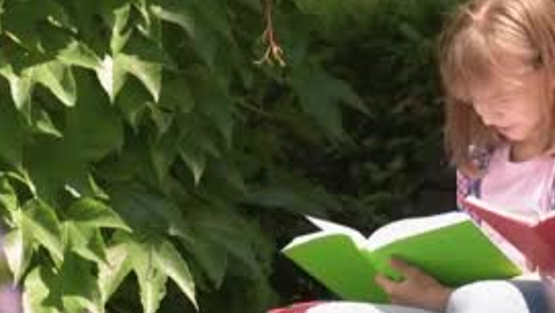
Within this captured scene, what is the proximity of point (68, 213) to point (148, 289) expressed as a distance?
0.71ft

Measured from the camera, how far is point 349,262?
7.15 metres

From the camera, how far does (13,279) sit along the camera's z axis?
7644mm

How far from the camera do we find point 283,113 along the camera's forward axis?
28.9 ft

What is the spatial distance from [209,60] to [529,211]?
0.73 m

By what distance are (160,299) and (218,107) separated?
40 centimetres

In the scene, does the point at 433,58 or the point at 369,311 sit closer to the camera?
the point at 369,311

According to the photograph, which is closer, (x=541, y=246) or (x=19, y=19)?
(x=541, y=246)

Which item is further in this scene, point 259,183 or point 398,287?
point 259,183

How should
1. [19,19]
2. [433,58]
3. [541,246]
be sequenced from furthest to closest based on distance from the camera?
[433,58] → [19,19] → [541,246]

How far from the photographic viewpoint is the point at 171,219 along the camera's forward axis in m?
7.91

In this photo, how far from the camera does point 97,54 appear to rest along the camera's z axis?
7.75 m

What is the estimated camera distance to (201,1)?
7.92m

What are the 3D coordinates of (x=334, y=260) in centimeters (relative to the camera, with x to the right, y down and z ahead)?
(10, 18, 716)

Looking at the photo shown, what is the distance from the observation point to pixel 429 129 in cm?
943

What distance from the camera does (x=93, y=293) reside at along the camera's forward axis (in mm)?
7800

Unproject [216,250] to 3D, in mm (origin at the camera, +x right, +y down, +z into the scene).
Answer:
(-121, 185, 8091)

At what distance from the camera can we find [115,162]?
7977mm

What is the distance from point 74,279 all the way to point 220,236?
424 millimetres

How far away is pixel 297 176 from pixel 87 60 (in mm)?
1355

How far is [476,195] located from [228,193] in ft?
2.54

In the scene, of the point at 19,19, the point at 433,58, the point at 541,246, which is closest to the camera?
the point at 541,246

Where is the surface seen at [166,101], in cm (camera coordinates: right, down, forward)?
(-21, -11, 788)
